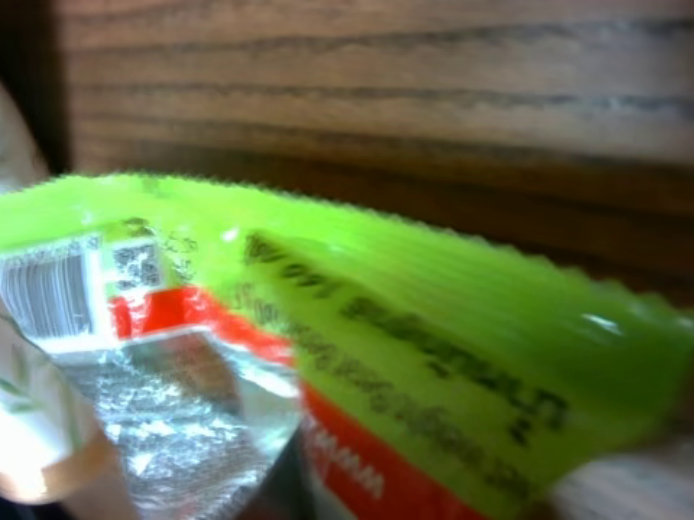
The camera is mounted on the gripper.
Find the depth of point (166, 120).
a. 5.0 cm
b. 10.8 cm
b
Please determine how far apart point (15, 481) and point (655, 481) are.
a. 31.6 cm
b. 10.3 cm
c. 15.0 cm
d. 21.8 cm
d
am i right that point (15, 481) is further from camera than point (117, 103)
a. No
b. Yes
b
Distance from camera to point (207, 484): does it exceed 20 cm?
a. Yes
b. No
b
Could you estimate how far point (333, 159) is from the camera?
a. 4.5 cm
b. 8.6 cm
c. 2.4 cm
d. 1.3 cm
b
From where this photo was taken, how far away is point (551, 119)?
a. 3.0 cm
b. 6.3 cm
c. 4.3 cm
d. 9.1 cm
b
Length of the straight line joining point (207, 484) and point (117, 103)?
a. 9.6 cm
b. 4.5 cm
a
